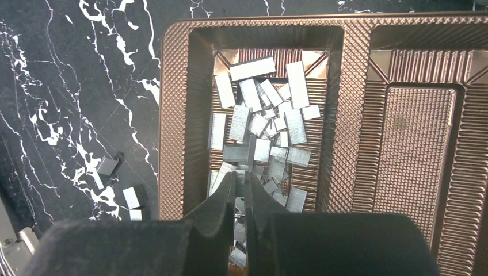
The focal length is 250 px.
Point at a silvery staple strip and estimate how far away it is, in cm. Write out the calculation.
Location: (256, 67)
Edges: (230, 73), (274, 63)
Apparent size = sqrt((274 - 230)^2 + (73 - 63)^2) = 45 px
True size: about 3.5 cm
Distance from the camera = focal length * true size / apparent size = 250 * 3.5 / 45 = 19.4 cm
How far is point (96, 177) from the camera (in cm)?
24.7
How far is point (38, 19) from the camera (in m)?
0.24
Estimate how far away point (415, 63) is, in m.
0.17
